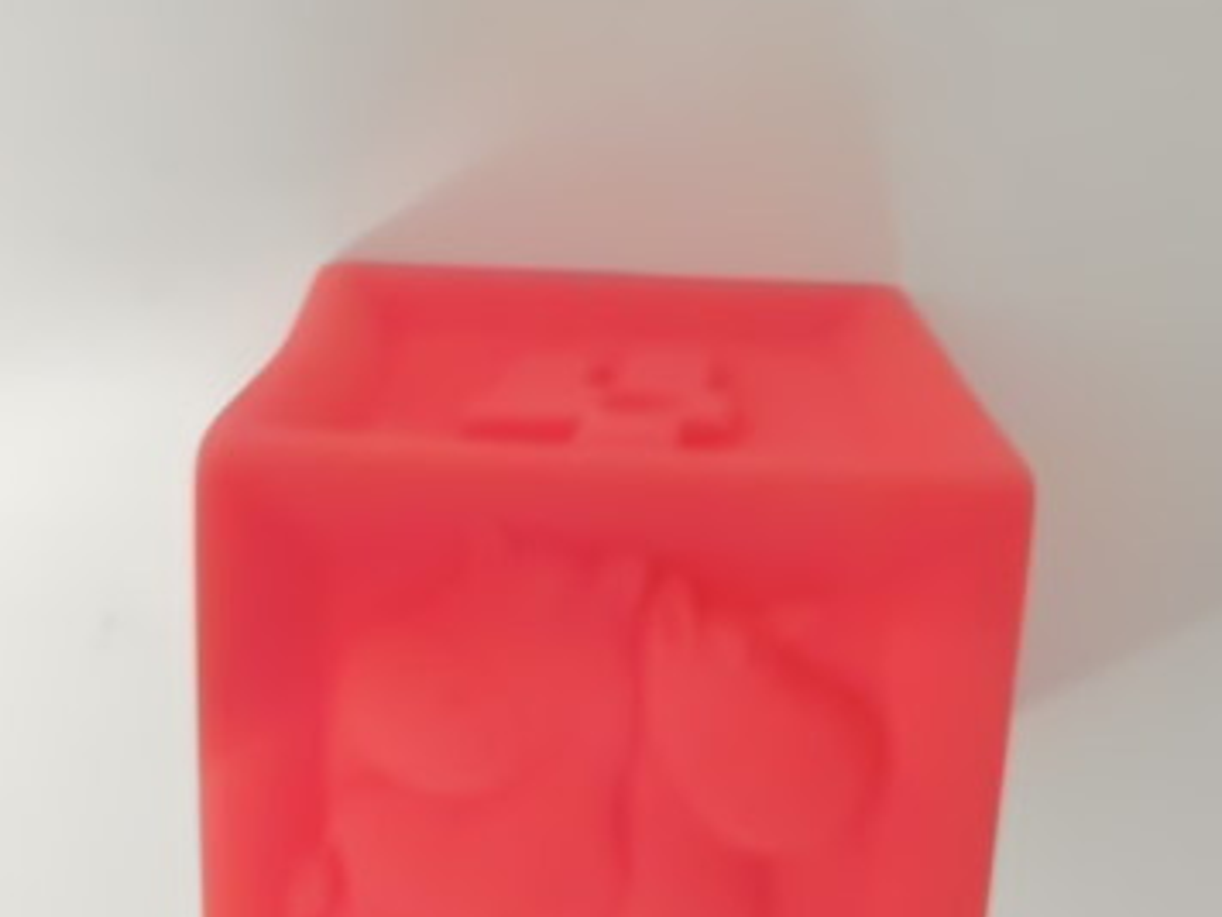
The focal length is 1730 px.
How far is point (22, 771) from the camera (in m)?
0.173
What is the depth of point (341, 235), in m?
0.158
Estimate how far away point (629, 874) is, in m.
0.119
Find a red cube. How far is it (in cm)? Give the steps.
Position in the image: (616, 582)
Edges: (199, 705), (1005, 732)
Apparent size = √((1005 − 199)² + (732 − 705)²) = 806 px
Real size ≈ 5.4 cm
Distance = focal length × real size ÷ apparent size = 1730 × 5.4 ÷ 806 = 11.6 cm
